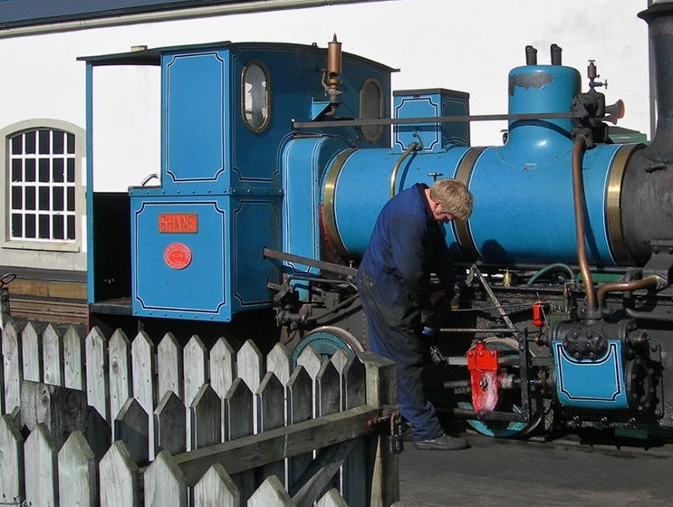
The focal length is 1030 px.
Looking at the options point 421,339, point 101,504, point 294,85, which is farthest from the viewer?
point 294,85

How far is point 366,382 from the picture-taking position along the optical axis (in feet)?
11.9

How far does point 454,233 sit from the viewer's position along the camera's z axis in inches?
284

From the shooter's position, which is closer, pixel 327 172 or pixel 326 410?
pixel 326 410

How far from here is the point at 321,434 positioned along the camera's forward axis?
11.0 feet

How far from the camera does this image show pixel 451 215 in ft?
20.9

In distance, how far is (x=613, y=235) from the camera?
21.1ft

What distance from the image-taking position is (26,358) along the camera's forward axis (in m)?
4.69

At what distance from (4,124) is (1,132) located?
16 cm

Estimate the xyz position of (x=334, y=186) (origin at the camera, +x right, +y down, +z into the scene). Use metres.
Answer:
(-0.01, -0.49, 7.67)

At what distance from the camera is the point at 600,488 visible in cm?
581

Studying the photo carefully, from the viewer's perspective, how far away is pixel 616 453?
21.8ft

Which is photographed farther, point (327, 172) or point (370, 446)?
point (327, 172)

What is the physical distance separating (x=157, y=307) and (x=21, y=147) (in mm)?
11882

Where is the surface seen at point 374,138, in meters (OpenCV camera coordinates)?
(0.33, -0.98, 8.78)

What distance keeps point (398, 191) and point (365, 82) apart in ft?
6.04

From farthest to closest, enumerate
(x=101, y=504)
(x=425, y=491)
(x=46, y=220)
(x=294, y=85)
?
(x=46, y=220) → (x=294, y=85) → (x=425, y=491) → (x=101, y=504)

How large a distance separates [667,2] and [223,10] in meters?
11.2

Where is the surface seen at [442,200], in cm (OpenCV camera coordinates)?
(66, -33, 633)

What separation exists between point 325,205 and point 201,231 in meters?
0.93

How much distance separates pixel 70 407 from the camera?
3120 millimetres

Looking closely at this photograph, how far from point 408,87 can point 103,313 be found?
7420 mm

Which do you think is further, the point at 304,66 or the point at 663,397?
the point at 304,66
